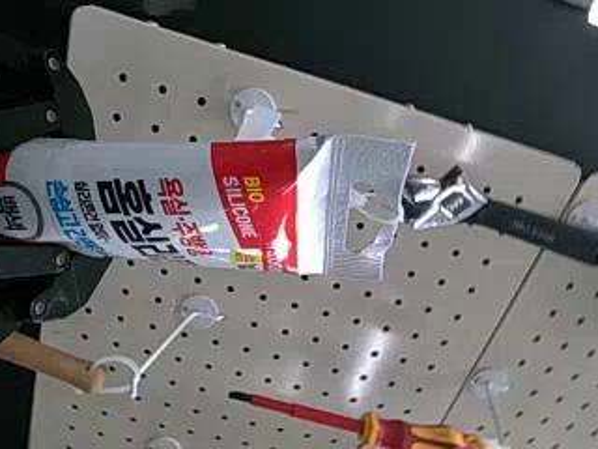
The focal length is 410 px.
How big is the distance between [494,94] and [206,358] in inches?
13.05

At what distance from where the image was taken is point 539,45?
11.86 inches

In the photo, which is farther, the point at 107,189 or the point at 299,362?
the point at 299,362

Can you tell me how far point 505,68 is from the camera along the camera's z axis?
1.001 feet

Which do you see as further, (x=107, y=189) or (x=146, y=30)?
(x=146, y=30)

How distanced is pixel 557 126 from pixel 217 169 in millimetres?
326

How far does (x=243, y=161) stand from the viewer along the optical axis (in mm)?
92

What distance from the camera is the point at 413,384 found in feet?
1.284

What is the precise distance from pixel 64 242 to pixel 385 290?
28.7 centimetres

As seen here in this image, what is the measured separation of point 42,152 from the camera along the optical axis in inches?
3.90

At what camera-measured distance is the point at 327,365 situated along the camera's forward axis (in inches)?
14.97

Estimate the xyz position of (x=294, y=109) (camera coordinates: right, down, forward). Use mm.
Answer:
(-4, -84, 296)

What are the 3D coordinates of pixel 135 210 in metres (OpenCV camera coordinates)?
(-0.039, -0.003, 0.096)

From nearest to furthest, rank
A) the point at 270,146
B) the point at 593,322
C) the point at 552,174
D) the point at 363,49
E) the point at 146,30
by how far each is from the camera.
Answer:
1. the point at 270,146
2. the point at 146,30
3. the point at 363,49
4. the point at 552,174
5. the point at 593,322

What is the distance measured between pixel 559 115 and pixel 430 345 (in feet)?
0.729

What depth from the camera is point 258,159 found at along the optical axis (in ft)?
0.304

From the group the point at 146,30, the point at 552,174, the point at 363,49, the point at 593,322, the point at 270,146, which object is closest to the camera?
the point at 270,146

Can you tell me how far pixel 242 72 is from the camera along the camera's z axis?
286mm

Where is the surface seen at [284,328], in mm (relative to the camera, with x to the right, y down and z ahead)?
(-13, 93, 364)

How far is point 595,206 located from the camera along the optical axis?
33.3cm

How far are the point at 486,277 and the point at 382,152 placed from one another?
30.0 centimetres

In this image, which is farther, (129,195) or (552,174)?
(552,174)

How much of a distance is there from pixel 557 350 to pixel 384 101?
11.44 inches
